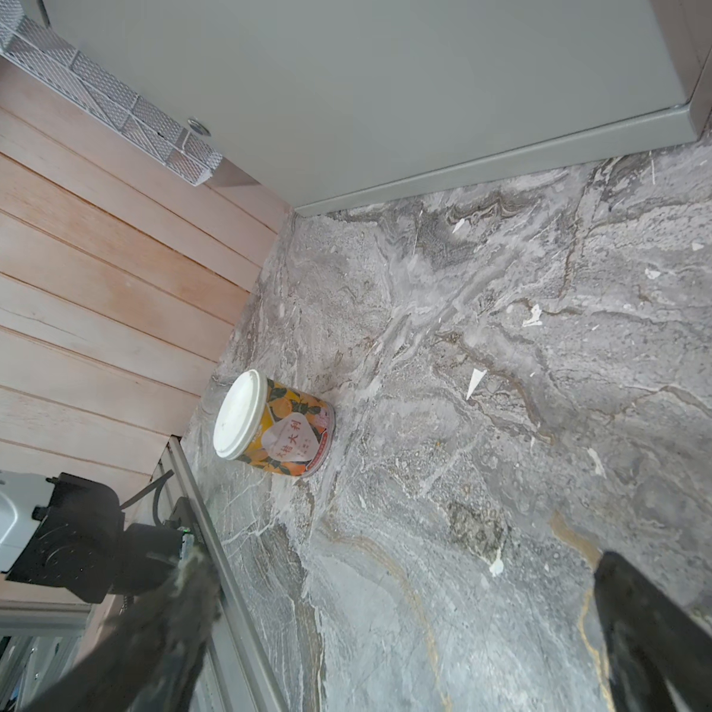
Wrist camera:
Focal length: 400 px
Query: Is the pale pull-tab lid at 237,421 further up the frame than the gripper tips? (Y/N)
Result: Y
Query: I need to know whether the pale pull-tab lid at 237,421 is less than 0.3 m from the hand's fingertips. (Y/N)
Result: Y
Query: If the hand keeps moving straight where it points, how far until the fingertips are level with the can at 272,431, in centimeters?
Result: 17.6 cm
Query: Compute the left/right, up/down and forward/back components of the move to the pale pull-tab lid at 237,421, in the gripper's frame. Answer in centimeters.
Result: left by 11.8 cm, down by 8.9 cm and forward by 17.9 cm
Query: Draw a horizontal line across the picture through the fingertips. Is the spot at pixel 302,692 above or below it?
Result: below
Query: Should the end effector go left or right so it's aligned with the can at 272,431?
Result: left
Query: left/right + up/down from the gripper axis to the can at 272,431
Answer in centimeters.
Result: left by 9.2 cm and down by 9.6 cm
